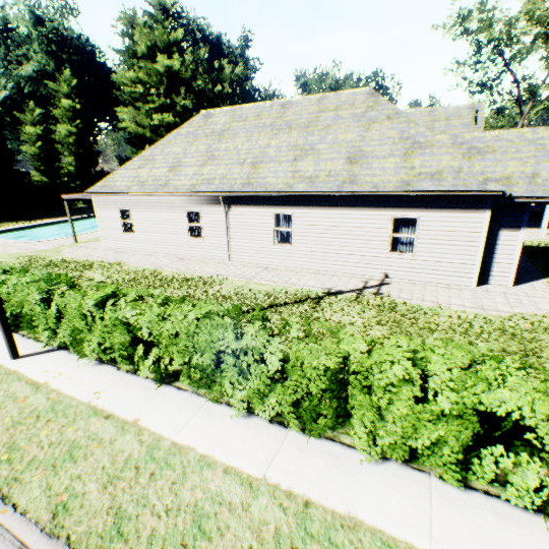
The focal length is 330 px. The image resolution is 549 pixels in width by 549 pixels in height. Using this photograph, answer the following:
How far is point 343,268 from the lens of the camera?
46.8 ft

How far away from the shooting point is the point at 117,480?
473 centimetres

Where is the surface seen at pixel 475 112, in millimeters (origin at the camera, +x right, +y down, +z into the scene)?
(13114, -10611, 22533)

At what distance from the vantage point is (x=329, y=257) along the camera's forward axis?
14.4 m

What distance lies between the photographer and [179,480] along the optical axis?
4740 mm

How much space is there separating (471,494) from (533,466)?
0.90m

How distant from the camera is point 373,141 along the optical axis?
46.4ft

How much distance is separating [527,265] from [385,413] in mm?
13716

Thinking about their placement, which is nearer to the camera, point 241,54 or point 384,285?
point 384,285

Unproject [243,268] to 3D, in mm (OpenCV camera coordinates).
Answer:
(-1491, -247, 15275)

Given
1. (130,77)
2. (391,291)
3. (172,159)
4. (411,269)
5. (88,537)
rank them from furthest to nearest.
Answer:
(130,77) > (172,159) > (411,269) > (391,291) > (88,537)

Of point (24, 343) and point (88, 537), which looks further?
point (24, 343)

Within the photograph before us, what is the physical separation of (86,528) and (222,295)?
835 cm

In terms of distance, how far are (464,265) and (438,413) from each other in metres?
9.32

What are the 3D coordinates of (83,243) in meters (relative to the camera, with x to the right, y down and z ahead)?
(-13.19, -2.13, 21.82)

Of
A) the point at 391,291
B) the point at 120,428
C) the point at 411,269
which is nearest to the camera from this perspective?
the point at 120,428

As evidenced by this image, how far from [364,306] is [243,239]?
7249 mm

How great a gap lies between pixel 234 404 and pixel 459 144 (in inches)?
505

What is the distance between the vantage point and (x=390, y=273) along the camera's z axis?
531 inches

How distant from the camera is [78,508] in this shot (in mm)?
4302

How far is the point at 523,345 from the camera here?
849 cm

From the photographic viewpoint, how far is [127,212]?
1908cm
